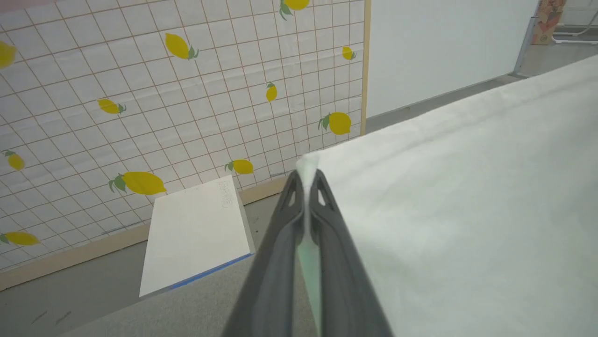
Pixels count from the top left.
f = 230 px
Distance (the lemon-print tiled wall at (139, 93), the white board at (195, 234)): 13.5 in
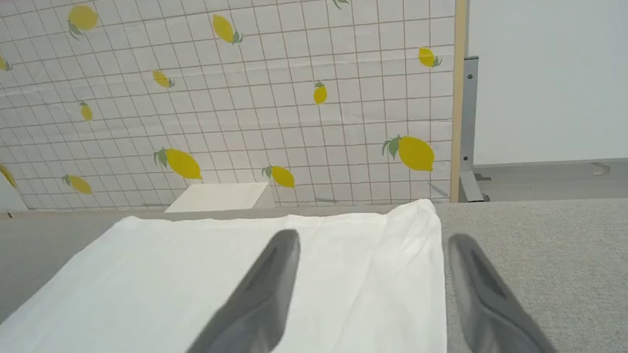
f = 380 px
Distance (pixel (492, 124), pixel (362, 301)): 33.6 in
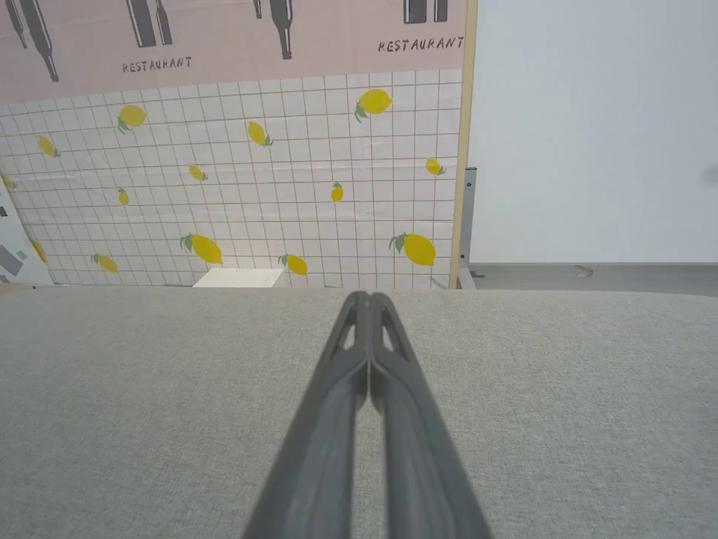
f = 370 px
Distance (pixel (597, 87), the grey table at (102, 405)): 44.8 in
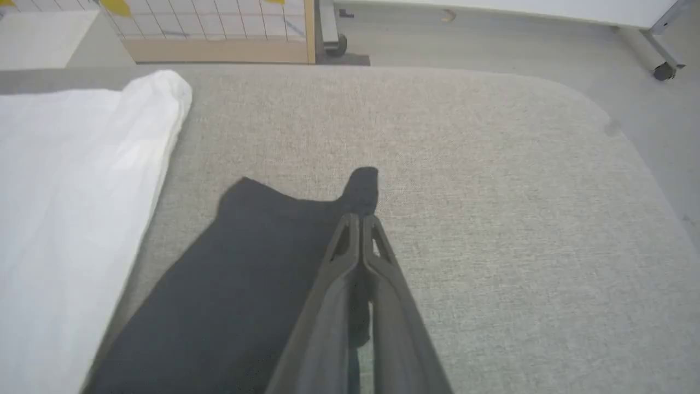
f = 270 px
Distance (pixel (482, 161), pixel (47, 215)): 10.1 in
